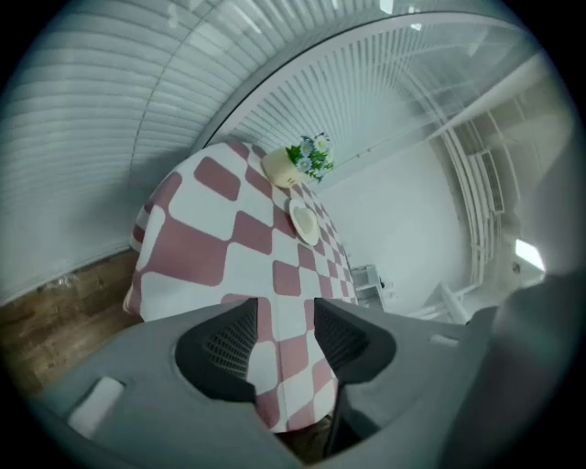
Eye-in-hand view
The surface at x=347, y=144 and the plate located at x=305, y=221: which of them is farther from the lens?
the surface at x=347, y=144
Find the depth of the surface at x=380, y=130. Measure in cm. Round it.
70 cm
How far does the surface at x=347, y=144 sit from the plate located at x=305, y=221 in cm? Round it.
72 cm
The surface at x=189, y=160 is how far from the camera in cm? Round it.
18 cm
